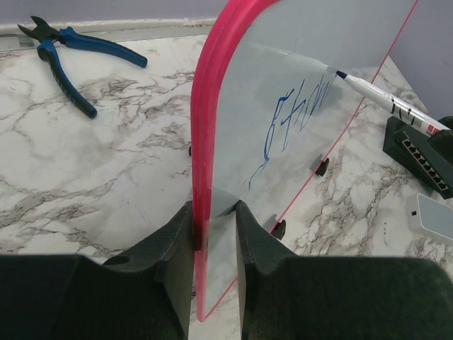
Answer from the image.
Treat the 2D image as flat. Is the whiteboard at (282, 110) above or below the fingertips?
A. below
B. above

B

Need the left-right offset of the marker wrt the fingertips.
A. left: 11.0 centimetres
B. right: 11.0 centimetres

B

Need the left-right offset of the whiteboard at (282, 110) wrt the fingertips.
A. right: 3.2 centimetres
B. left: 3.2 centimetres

A

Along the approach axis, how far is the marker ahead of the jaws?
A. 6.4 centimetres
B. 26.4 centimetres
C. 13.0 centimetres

A

